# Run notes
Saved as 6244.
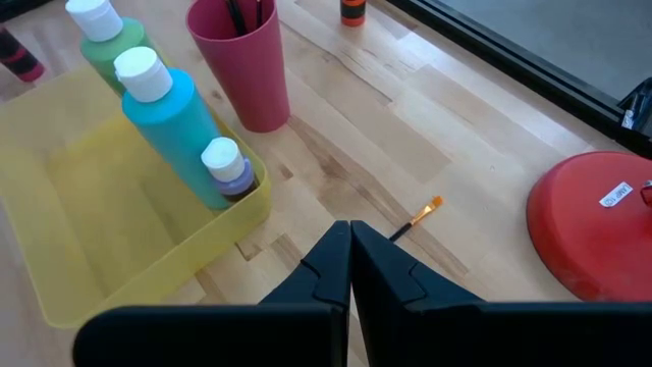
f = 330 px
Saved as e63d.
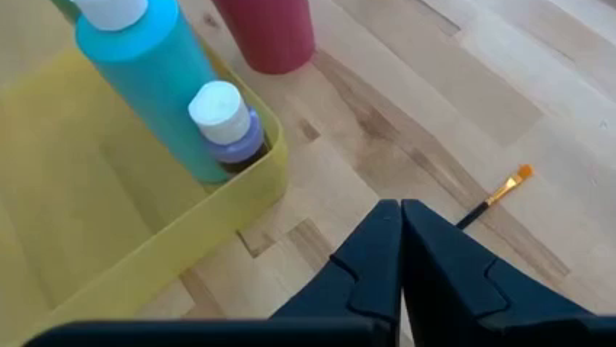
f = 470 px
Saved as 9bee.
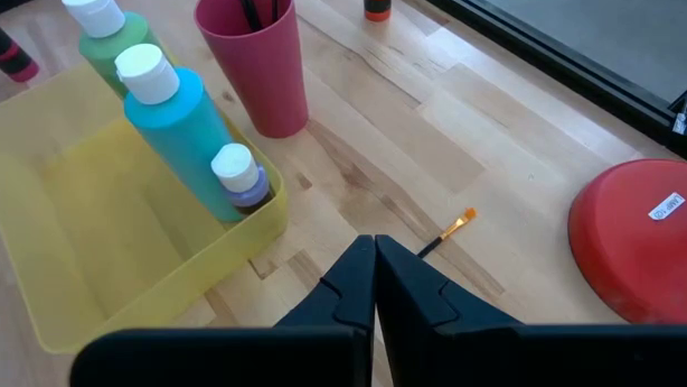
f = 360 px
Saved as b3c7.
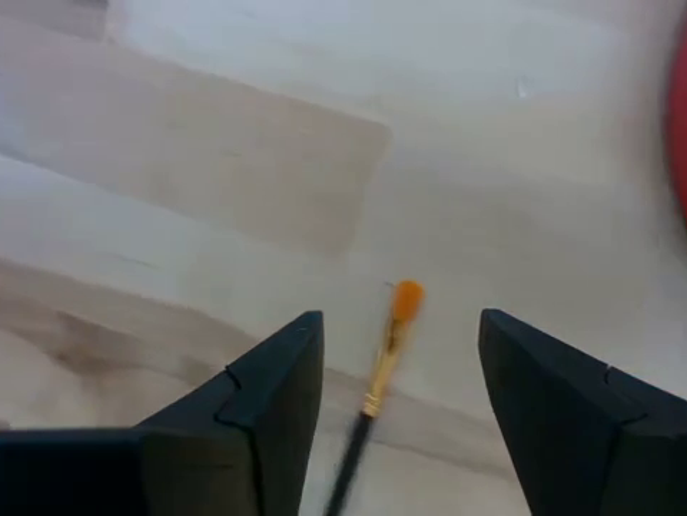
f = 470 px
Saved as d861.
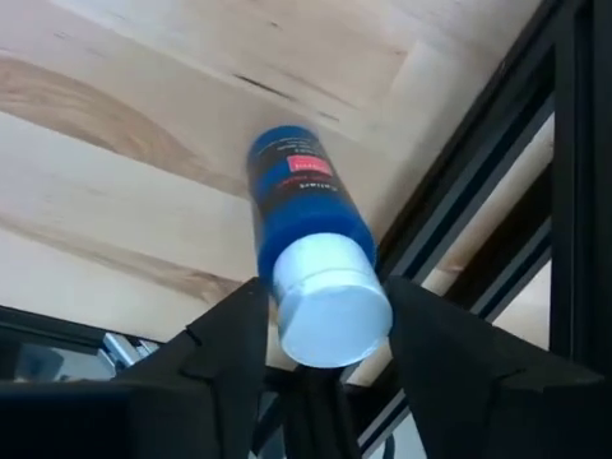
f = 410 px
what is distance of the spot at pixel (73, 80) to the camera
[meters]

0.150

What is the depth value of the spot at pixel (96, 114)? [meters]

0.157

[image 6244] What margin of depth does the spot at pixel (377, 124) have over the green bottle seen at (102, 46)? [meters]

0.123

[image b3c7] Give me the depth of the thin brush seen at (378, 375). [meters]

0.142

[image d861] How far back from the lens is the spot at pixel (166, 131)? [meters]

0.165

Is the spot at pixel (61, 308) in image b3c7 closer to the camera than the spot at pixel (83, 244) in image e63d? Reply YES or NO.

YES.

